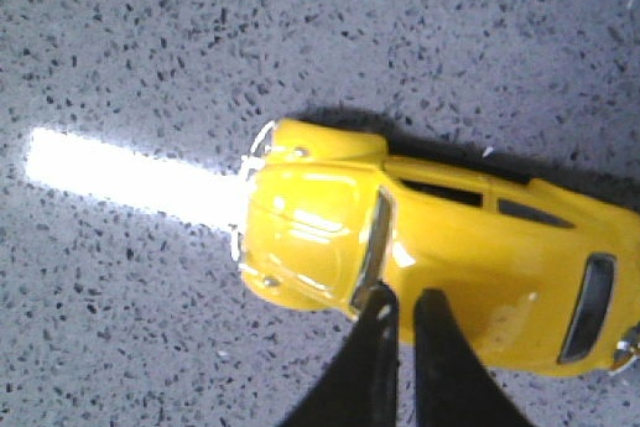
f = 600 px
Q: Tell me the along-axis distance from the gripper's tips to the car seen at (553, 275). In cm, please. Return JSON.
A: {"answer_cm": 2.1}
Q: Is it a move to the right to line the TCP up with the car? Return JSON.
A: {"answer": true}
